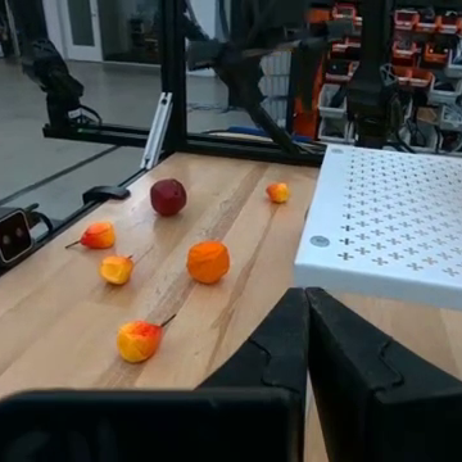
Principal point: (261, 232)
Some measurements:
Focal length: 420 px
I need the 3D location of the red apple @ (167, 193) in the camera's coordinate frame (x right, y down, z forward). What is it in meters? -0.122, -0.051, 0.530
